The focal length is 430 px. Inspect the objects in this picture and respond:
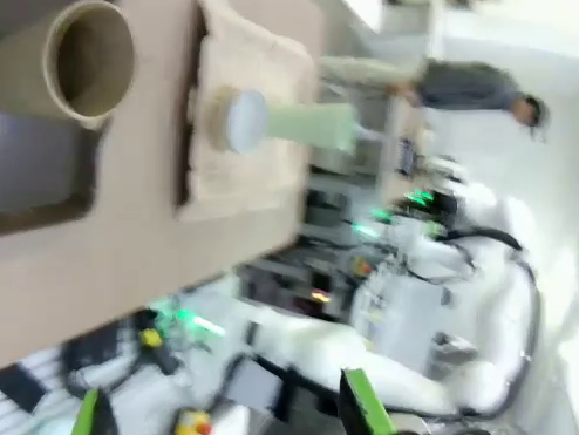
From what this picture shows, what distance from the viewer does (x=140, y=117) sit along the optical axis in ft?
1.739

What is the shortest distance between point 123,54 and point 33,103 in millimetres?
82

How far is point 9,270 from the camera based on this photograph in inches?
15.12

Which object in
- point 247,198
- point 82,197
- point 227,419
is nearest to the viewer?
point 82,197

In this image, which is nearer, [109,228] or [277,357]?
[109,228]

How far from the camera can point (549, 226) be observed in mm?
3945

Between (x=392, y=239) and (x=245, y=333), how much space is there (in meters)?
1.763

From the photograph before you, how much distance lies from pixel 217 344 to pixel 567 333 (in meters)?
3.424

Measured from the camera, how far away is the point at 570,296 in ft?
10.602

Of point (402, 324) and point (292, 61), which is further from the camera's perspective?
point (402, 324)

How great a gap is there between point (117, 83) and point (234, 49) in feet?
1.340

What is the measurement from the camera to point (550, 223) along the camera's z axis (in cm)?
393.9

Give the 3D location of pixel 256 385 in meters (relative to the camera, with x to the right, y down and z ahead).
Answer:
(-0.192, 1.001, 2.404)

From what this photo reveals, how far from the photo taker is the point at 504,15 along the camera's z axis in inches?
128.32

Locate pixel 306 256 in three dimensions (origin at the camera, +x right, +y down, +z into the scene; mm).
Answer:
(109, 245, 2693)

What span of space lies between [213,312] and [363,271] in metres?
1.618

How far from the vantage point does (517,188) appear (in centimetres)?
413.2

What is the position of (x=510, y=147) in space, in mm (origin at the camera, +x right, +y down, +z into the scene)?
(2396, -778, 4153)

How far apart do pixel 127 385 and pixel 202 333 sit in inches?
8.69

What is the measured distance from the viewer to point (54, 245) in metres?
0.438

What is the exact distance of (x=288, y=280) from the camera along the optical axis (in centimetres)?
336.1

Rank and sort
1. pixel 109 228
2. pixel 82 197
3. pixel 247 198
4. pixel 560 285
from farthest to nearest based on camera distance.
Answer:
pixel 560 285
pixel 247 198
pixel 109 228
pixel 82 197

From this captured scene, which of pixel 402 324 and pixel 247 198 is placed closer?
pixel 247 198
